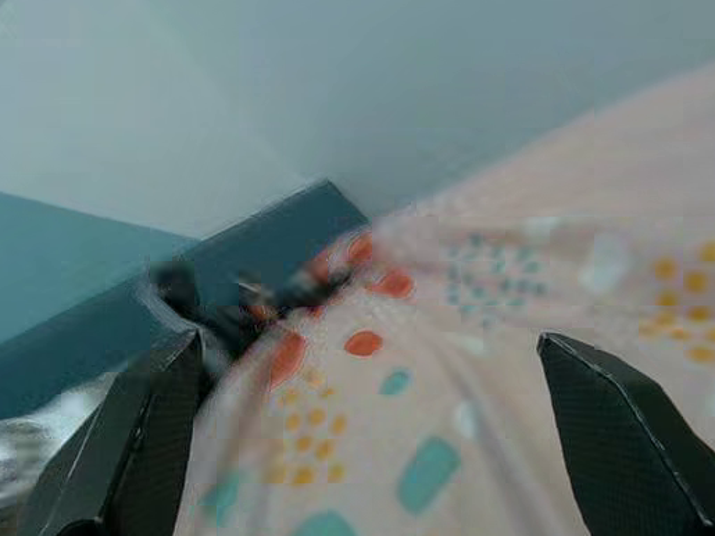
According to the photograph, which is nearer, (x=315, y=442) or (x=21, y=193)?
(x=315, y=442)

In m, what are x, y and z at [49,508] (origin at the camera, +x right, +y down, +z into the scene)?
(-0.037, 0.029, 0.064)

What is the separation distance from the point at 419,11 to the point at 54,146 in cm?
62.6

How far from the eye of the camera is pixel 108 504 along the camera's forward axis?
66 mm

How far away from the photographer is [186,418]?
3.76 inches

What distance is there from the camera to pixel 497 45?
88.7 cm

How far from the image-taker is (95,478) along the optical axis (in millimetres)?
68

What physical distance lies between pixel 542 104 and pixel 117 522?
931 millimetres

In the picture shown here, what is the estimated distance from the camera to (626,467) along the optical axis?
0.084m

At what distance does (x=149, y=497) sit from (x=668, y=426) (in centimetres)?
7.4

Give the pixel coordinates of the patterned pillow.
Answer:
(508, 368)

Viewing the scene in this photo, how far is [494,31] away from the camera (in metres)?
0.882

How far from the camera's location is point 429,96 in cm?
95.4

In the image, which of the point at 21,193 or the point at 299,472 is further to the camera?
the point at 21,193

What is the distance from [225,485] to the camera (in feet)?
1.207

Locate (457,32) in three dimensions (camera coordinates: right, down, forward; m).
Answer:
(0.159, -0.375, 0.901)

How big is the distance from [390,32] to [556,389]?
0.932 meters

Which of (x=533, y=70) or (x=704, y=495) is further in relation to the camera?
(x=533, y=70)
